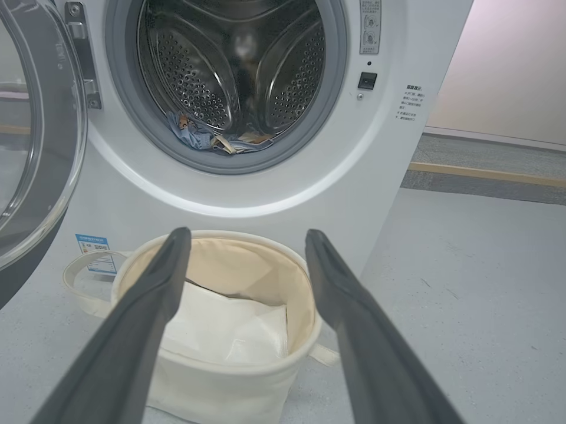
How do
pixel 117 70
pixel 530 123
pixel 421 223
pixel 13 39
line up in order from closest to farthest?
pixel 13 39 → pixel 117 70 → pixel 421 223 → pixel 530 123

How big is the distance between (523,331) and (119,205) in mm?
939

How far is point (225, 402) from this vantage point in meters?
0.358

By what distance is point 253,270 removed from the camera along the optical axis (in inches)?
21.31

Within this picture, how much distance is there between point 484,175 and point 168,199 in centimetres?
127.9

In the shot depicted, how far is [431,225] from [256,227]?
767 millimetres

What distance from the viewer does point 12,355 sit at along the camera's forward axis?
0.470m

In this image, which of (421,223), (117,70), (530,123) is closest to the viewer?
(117,70)

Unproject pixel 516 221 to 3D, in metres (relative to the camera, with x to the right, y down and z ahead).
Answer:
(0.885, 0.035, 1.141)

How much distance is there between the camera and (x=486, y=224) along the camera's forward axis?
1.093 meters

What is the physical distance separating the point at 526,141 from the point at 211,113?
1610 mm

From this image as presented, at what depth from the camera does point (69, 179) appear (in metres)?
0.297

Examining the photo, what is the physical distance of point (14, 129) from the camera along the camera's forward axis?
27.7cm

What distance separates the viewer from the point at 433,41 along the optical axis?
14.51 inches

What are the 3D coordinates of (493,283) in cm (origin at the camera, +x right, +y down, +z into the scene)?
(58.5, 20.0, 83.9)

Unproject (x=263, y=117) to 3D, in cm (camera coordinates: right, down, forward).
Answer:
(-5.3, -25.8, 77.6)

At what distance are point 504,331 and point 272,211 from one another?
63.6cm

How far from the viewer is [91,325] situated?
541mm

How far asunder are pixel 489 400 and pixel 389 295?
0.267 meters

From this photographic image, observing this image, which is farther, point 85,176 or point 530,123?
point 530,123

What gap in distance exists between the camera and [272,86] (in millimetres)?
730

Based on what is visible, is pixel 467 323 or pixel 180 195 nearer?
pixel 180 195

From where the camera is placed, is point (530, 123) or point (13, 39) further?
point (530, 123)
